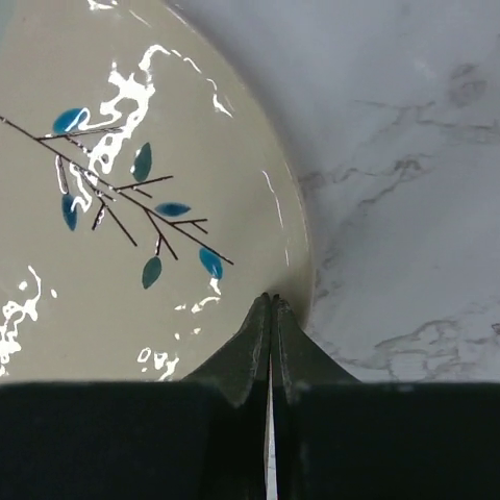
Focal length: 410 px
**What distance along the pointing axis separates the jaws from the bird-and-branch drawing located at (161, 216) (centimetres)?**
Roughly 2.1 centimetres.

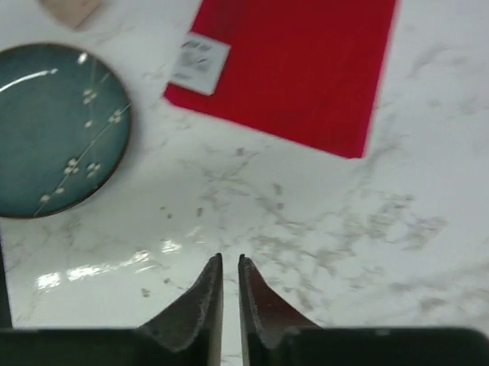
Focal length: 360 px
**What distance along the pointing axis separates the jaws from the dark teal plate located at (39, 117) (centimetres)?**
Roughly 27.6 centimetres.

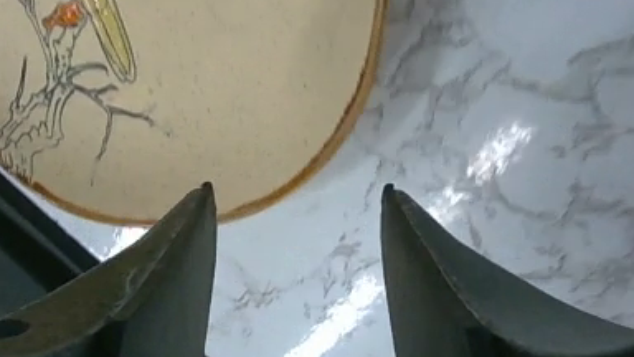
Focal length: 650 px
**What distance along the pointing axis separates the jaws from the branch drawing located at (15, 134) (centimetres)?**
Roughly 7.2 centimetres.

